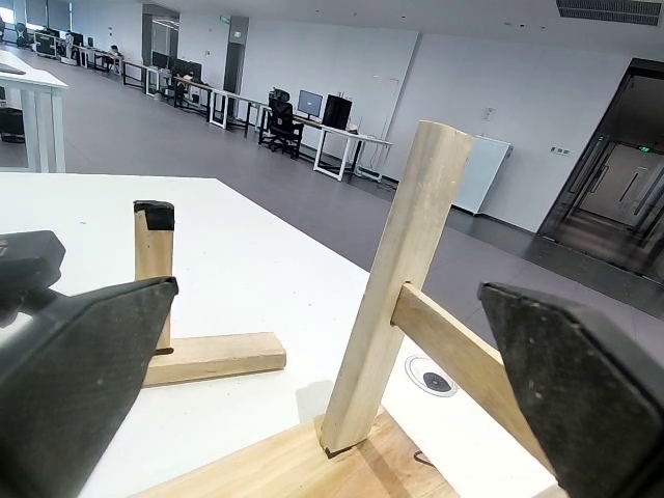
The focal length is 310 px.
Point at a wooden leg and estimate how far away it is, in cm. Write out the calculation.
Pixel: (441, 149)
Edges: (339, 451), (448, 126)
Size in the image = √((448 − 339)² + (451 − 126)²) = 343 px
Physical size ≈ 20.7 cm
Depth = focal length × physical size ÷ size in the image = 310 × 20.7 ÷ 343 = 18.7 cm
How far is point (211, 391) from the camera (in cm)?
24.9
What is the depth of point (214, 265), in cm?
42.6
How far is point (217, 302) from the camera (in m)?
0.356
